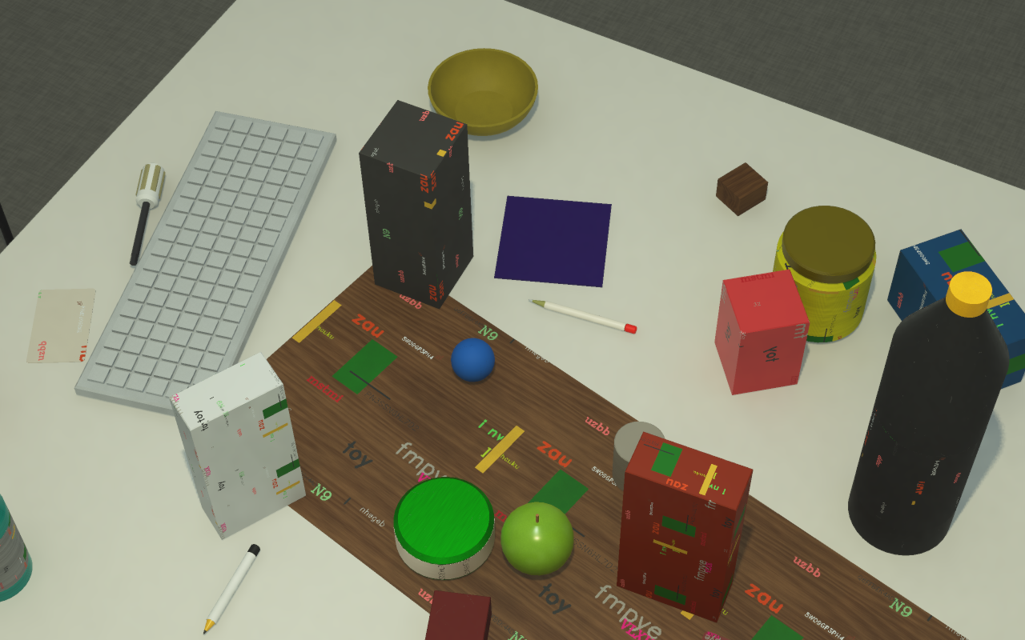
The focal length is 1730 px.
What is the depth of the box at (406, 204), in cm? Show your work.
Real size ≈ 9.9 cm
Edges: (365, 206), (470, 201)
Size in pixels = √((470 - 365)² + (206 - 201)²) = 105 px
Depth = focal length · real size / size in pixels = 1730 · 9.9 / 105 = 163.1 cm
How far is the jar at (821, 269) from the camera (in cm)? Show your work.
Real size ≈ 11.1 cm
Edges: (808, 326), (837, 207)
Size in pixels = √((837 - 808)² + (326 - 207)²) = 122 px
Depth = focal length · real size / size in pixels = 1730 · 11.1 / 122 = 157.4 cm
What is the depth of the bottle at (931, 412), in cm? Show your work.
Real size ≈ 8.6 cm
Edges: (877, 394), (985, 430)
Size in pixels = √((985 - 877)² + (430 - 394)²) = 114 px
Depth = focal length · real size / size in pixels = 1730 · 8.6 / 114 = 130.5 cm
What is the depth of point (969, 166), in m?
2.858
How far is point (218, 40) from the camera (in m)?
1.855
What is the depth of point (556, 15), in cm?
308.8
